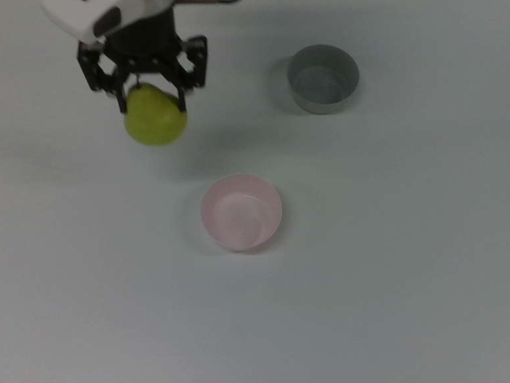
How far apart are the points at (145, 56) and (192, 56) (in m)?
0.051
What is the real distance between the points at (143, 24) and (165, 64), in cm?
7.8
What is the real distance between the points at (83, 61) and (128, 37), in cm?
8.4
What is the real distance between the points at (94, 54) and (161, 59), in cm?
7.3
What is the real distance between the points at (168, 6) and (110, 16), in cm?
7.4
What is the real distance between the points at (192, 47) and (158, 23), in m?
0.069
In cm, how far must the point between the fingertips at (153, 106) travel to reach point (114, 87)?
6.5
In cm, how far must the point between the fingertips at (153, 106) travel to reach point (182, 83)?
6.7
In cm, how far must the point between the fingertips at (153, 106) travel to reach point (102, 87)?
6.9
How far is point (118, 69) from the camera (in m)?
0.674
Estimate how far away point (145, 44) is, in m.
0.600
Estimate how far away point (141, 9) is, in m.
0.553
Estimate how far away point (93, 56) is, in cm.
65.1
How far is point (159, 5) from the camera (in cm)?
56.3
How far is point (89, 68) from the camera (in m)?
0.655
